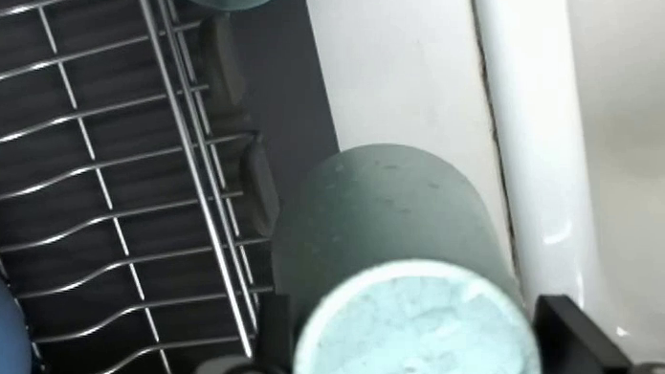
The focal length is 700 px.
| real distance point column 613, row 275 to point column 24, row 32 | 0.378 m. |
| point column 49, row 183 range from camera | 0.399 m. |
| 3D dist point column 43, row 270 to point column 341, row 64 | 0.224 m. |
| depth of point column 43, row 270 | 0.429 m. |
